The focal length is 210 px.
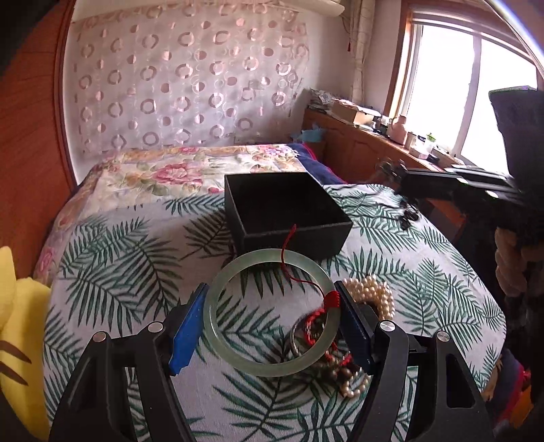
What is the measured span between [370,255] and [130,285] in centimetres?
30.8

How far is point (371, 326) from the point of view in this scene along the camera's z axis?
7.5 cm

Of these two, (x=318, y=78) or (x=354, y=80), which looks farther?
(x=318, y=78)

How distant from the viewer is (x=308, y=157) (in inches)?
52.53

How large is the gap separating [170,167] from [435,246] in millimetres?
1187

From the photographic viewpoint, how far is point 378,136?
4.468ft

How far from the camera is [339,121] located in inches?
63.60

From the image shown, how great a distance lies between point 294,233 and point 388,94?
2081mm

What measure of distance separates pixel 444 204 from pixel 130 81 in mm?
2542

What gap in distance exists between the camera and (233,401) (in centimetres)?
12.4

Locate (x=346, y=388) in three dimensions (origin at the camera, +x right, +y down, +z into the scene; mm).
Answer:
(65, 137, 136)

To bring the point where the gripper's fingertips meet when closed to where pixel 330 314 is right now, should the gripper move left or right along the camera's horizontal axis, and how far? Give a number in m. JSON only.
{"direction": "right", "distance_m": 0.030}

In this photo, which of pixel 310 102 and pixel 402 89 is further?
pixel 310 102

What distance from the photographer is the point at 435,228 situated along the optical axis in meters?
0.359

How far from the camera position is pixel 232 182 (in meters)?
0.277

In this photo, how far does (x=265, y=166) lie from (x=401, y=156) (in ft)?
3.059

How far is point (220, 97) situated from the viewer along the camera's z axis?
5.295 feet

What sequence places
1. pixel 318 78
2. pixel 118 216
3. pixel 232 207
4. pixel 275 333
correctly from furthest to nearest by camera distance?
1. pixel 318 78
2. pixel 118 216
3. pixel 232 207
4. pixel 275 333

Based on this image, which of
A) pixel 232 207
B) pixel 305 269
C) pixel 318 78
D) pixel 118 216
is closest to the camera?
pixel 305 269

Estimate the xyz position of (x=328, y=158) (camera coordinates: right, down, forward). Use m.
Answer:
(0.540, -0.696, 1.867)

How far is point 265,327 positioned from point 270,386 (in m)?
0.057

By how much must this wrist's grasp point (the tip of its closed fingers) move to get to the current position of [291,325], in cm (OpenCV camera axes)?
(1.9, 5.6, 5.5)

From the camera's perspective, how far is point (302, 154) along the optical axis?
1361mm

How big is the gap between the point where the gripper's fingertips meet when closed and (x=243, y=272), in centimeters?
10.1

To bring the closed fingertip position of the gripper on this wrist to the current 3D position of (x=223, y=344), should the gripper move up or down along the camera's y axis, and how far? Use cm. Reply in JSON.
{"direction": "down", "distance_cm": 2.0}

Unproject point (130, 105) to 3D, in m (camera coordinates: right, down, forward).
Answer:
(-1.255, -1.115, 1.281)

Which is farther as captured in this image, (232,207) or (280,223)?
(280,223)
